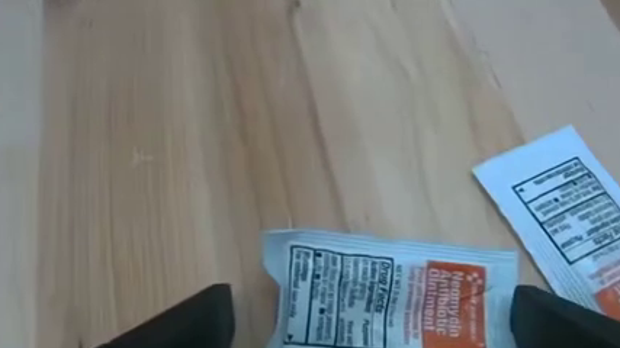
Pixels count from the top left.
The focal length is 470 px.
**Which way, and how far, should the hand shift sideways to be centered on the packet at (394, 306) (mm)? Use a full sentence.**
The left/right displacement of the packet at (394, 306) relative to the tool tip is 4 millimetres right.

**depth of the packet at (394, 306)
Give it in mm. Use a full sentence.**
The estimated depth of the packet at (394, 306) from the camera is 108 millimetres.

